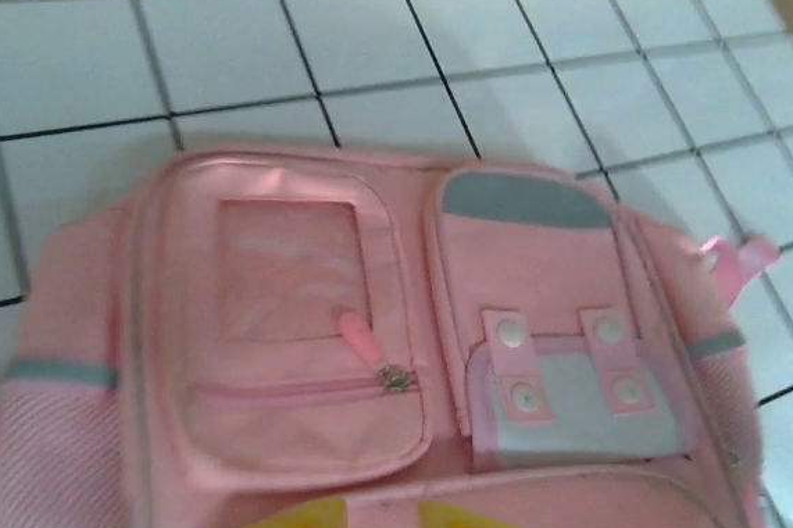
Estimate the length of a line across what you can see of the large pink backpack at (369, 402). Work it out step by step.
True span ≈ 38.1 cm
Edges: (0, 396), (755, 409)
Span in the image = sqrt((755 - 0)^2 + (409 - 396)^2) = 755 px
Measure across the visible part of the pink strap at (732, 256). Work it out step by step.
True span ≈ 4.5 cm
Edges: (714, 238), (753, 277)
Span in the image = sqrt((753 - 714)^2 + (277 - 238)^2) = 55 px
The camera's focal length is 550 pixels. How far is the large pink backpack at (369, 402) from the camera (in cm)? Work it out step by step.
Distance from the camera = focal length * true span / span in the image = 550 * 38.1 / 755 = 27.8 cm
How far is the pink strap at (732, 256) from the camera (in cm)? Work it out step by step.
Distance from the camera = focal length * true span / span in the image = 550 * 4.5 / 55 = 45.0 cm
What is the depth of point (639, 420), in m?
0.276
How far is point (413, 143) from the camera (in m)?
0.382
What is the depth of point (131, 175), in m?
0.324
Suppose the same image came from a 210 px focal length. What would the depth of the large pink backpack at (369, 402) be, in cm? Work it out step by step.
Distance from the camera = focal length * true span / span in the image = 210 * 38.1 / 755 = 10.6 cm
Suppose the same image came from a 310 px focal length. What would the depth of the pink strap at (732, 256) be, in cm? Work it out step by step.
Distance from the camera = focal length * true span / span in the image = 310 * 4.5 / 55 = 25.4 cm
